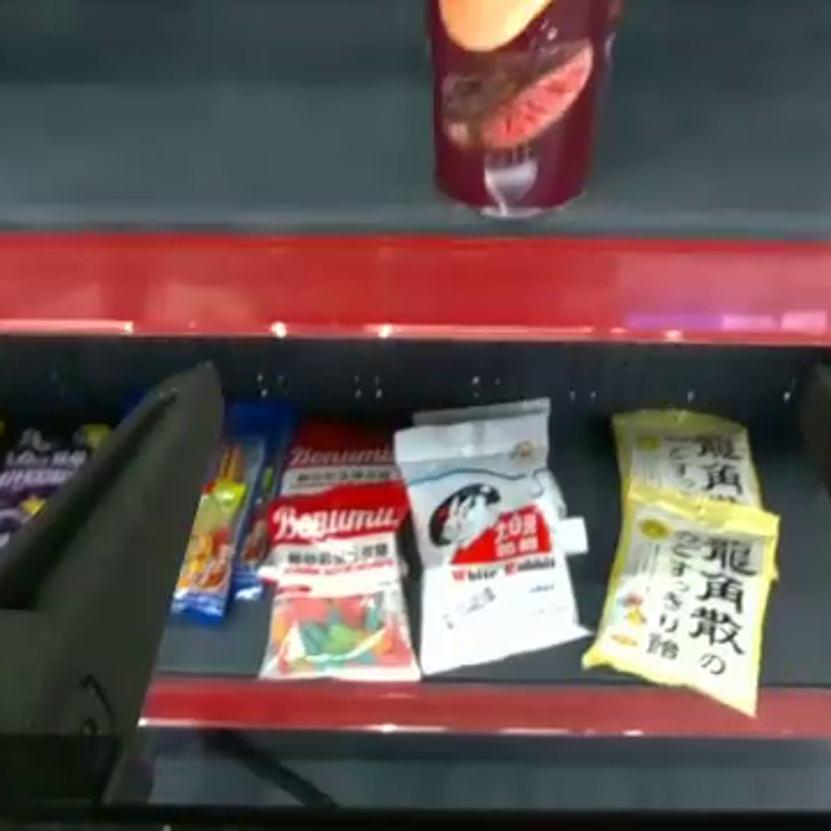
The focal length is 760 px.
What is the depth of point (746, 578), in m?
0.64
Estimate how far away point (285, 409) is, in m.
0.77
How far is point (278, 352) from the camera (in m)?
0.74
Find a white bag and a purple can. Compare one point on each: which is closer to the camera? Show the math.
White bag: at (488, 555), depth ≈ 64.0 cm
Purple can: at (518, 93), depth ≈ 26.8 cm
Compare the depths: 26.8 < 64.0
Answer: purple can
